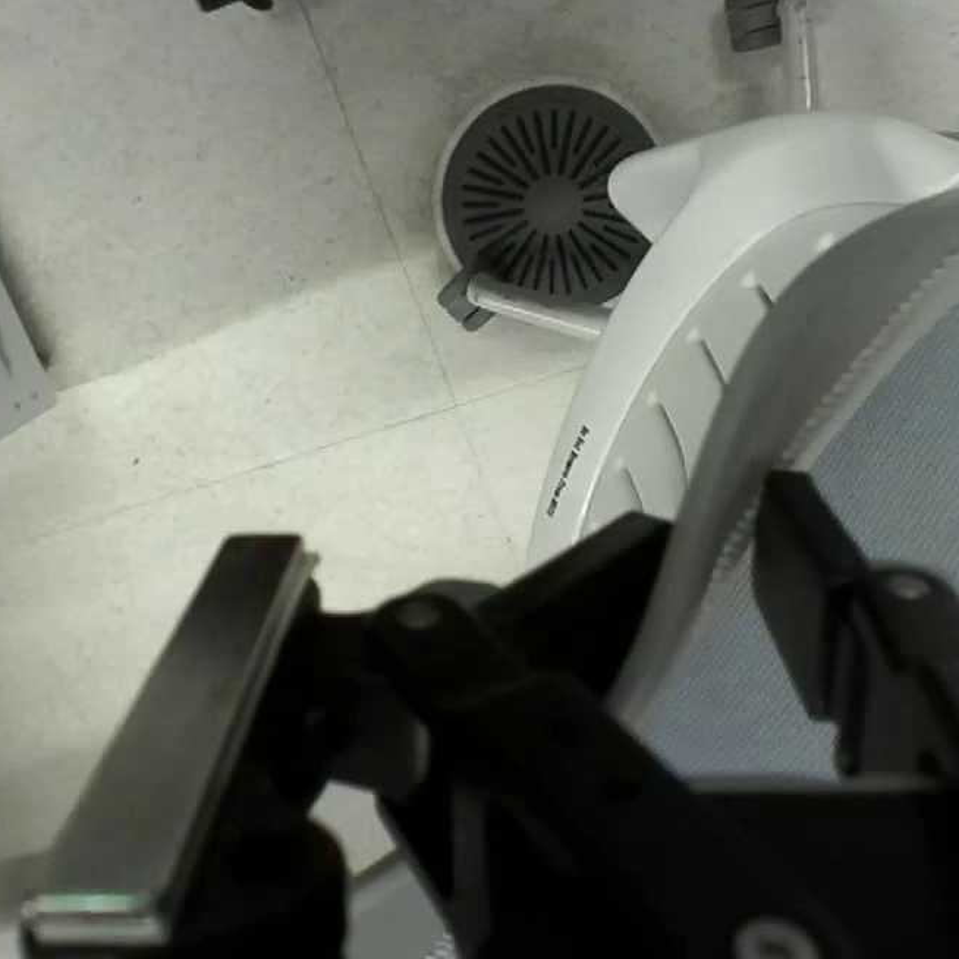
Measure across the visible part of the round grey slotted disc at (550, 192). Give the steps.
Actual size ≈ 20.5 cm
Edge pixels: (519, 286), (585, 88)
Size in pixels = √((585 - 519)² + (286 - 88)²) = 209 px
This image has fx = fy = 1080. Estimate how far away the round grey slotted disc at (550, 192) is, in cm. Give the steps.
Distance = focal length · actual size / size in pixels = 1080 · 20.5 / 209 = 105.9 cm
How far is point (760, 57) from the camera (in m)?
1.026
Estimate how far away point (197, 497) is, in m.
1.248
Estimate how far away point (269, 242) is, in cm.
114.3
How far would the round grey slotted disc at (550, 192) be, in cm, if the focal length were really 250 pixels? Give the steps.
Distance = focal length · actual size / size in pixels = 250 · 20.5 / 209 = 24.5 cm
